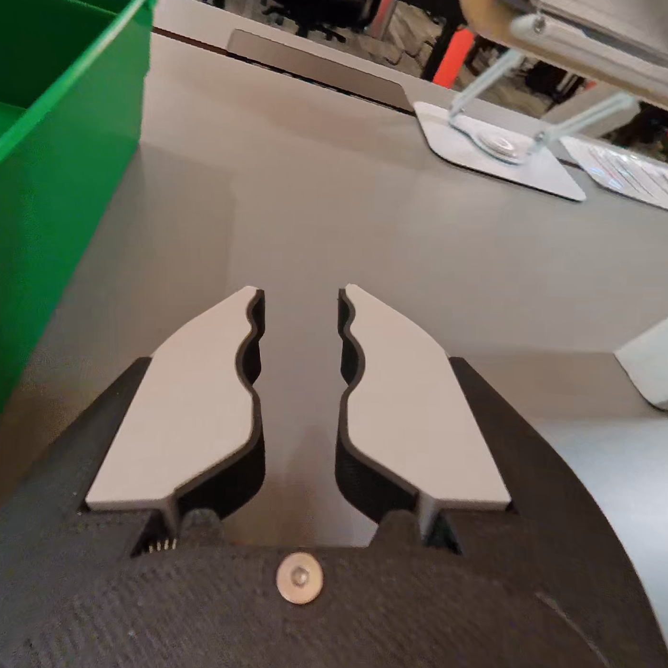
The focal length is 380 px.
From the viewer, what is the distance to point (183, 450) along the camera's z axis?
7.0 centimetres

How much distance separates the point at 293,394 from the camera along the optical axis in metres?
0.201

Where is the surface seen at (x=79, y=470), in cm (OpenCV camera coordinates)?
(-4.5, 2.4, 6.5)

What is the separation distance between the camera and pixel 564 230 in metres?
0.439

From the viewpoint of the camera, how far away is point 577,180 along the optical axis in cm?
56.1

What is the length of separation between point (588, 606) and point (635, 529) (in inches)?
8.84

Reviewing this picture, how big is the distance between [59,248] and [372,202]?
9.96 inches

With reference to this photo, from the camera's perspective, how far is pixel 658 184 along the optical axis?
670mm

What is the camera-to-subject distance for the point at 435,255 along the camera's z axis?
325 millimetres

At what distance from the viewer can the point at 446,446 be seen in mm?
75

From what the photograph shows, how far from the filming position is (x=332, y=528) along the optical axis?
0.556 ft

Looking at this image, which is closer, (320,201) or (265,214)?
(265,214)

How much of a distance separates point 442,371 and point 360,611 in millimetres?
54

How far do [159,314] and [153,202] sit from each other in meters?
0.097

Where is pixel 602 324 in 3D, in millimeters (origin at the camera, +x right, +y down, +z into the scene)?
(225, -9, 344)

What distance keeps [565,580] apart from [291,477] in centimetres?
13.3

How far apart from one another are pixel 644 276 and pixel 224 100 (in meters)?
0.474

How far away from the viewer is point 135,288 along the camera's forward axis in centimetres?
20.5

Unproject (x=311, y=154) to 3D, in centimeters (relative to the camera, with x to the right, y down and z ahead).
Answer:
(-2.3, -17.3, 36.1)
